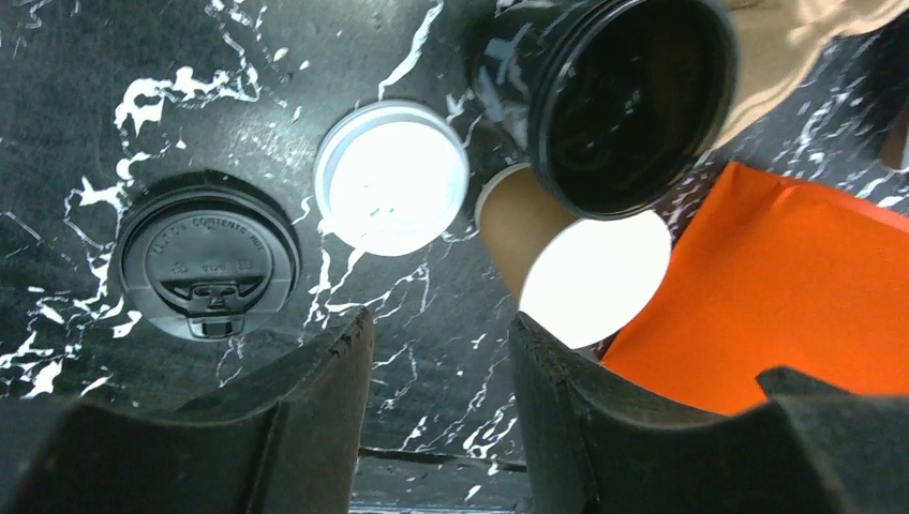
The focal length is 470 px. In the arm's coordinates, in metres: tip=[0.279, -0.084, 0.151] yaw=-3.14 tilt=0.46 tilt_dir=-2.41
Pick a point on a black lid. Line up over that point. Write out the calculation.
Black lid: pixel (209, 254)
Going straight down, the gripper lands at: (362, 177)
Gap right in the picture ~ -0.082 m
Gap up in the picture ~ -0.030 m
Picture right, in the arm's axes = (cos(yaw), sin(yaw)) = (cos(-3.14), sin(-3.14)) = (-1.000, -0.002)
Picture up, in the arm's axes = (-sin(yaw), cos(yaw)) = (0.002, -1.000)
Move = gap right * picture right + gap up * picture up = -0.082 * (-1.000, -0.002) + (-0.030) * (0.002, -1.000) = (0.082, 0.030) m
Target = tip + move = (0.279, -0.084) + (0.082, 0.030) = (0.361, -0.054) m
Length of the move = sqrt(0.082**2 + 0.030**2) = 0.087 m
Lined up before the move (within 0.02 m)? 0.087 >= 0.02, so no
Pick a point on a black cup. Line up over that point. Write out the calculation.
Black cup: pixel (604, 75)
Going straight down, the gripper lands at: (362, 177)
Gap right in the picture ~ 0.123 m
Gap up in the picture ~ 0.048 m
Picture right, in the arm's axes = (cos(yaw), sin(yaw)) = (cos(-3.14), sin(-3.14)) = (-1.000, -0.002)
Picture up, in the arm's axes = (-sin(yaw), cos(yaw)) = (0.002, -1.000)
Move = gap right * picture right + gap up * picture up = 0.123 * (-1.000, -0.002) + 0.048 * (0.002, -1.000) = (-0.123, -0.048) m
Target = tip + move = (0.279, -0.084) + (-0.123, -0.048) = (0.156, -0.132) m
Length of the move = sqrt((-0.123)**2 + (-0.048)**2) = 0.132 m
Lined up before the move (within 0.02 m)? 0.132 >= 0.02, so no
